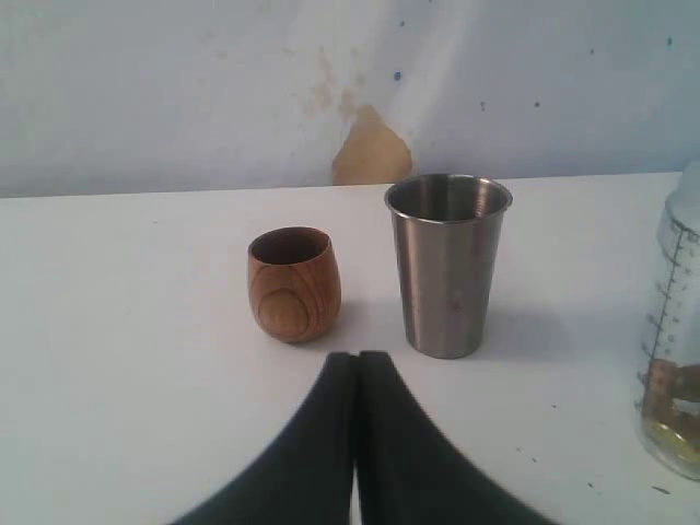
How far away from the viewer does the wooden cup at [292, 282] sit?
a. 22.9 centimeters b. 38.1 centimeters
b. 38.1 centimeters
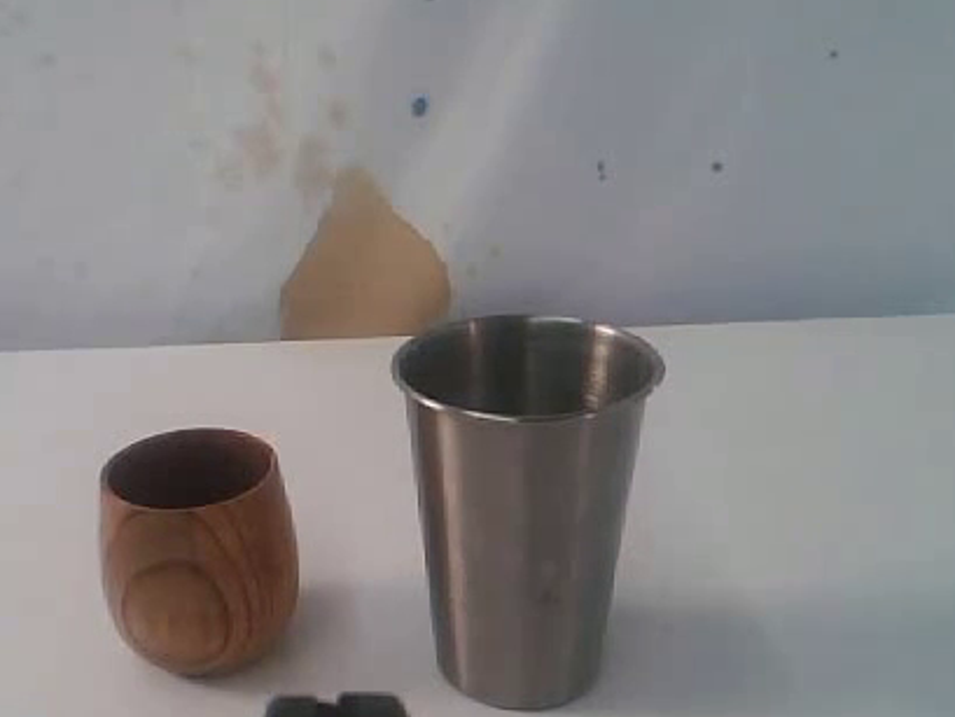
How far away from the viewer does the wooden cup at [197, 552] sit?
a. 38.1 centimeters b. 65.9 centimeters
a. 38.1 centimeters
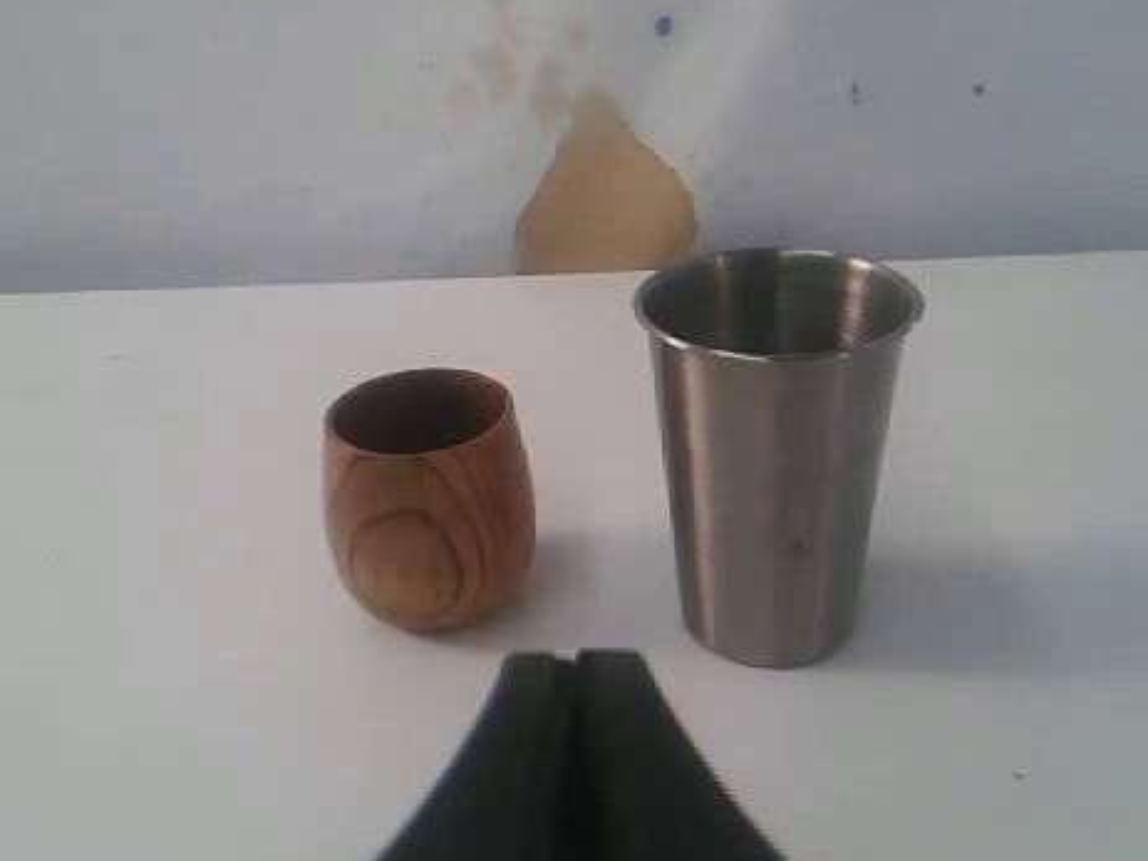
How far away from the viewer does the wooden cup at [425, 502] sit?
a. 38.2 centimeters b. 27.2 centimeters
a. 38.2 centimeters
